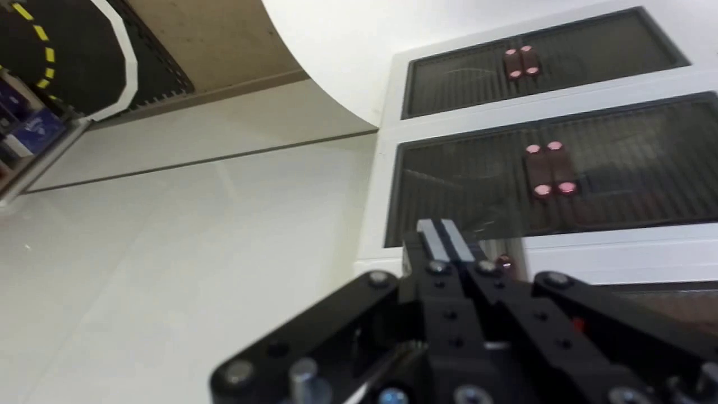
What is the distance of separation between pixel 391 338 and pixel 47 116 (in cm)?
265.0

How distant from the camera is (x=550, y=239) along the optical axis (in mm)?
427

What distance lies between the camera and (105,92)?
2.053 meters

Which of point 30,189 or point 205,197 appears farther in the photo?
point 30,189

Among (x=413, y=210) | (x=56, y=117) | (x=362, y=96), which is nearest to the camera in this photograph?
(x=413, y=210)

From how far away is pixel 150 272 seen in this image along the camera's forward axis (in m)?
1.160

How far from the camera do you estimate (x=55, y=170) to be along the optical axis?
76.26 inches

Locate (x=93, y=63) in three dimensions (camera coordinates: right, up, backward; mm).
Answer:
(-1238, 647, -1929)

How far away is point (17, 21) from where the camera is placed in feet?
5.956

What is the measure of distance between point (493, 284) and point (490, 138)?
1.641ft

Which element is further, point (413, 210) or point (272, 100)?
point (272, 100)

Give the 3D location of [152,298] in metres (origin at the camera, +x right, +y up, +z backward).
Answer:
(-0.539, -0.255, -1.078)

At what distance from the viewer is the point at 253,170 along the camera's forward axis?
1.360 meters

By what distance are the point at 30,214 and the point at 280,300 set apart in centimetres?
140.3

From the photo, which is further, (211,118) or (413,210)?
(211,118)

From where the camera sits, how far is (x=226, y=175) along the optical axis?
4.586ft

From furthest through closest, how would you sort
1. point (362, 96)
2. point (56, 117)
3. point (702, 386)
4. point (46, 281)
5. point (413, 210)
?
point (56, 117), point (46, 281), point (362, 96), point (413, 210), point (702, 386)

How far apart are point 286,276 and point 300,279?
4.1 cm

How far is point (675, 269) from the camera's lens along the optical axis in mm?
359

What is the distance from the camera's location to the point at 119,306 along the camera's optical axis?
43.42 inches

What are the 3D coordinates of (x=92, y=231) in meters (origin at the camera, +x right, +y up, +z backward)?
(-0.922, -0.104, -1.430)

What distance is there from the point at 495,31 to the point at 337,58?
33.2cm

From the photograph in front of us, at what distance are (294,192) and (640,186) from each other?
2.960 feet
